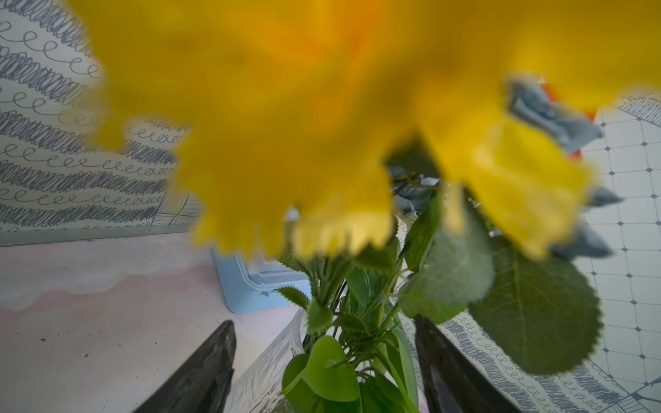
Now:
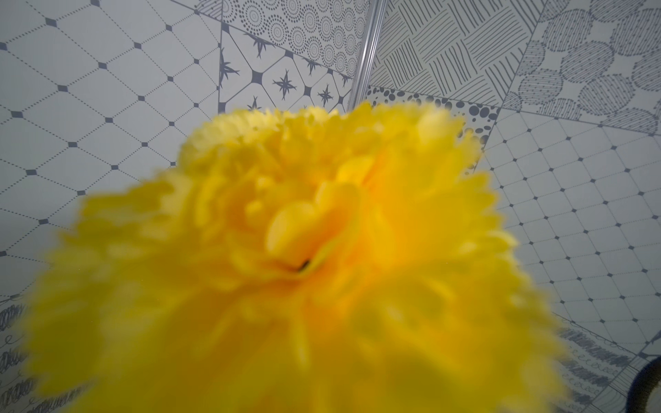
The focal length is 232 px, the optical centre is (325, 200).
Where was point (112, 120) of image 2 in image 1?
out of view
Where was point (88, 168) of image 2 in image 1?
out of view
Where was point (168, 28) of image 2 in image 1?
out of view
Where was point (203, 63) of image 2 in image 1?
out of view
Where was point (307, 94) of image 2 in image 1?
out of view
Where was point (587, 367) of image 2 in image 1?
[571, 393]
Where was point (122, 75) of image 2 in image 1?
out of view
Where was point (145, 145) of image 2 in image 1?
out of view
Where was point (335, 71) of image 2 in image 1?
out of view
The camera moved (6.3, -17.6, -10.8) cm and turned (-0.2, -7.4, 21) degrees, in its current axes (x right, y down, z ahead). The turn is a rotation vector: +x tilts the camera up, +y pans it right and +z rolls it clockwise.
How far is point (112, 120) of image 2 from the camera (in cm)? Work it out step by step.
Match in image 1: out of view, so can't triangulate
Depth ~ 28.3 cm
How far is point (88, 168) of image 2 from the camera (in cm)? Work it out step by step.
Match in image 1: out of view, so can't triangulate
Depth ~ 28.1 cm
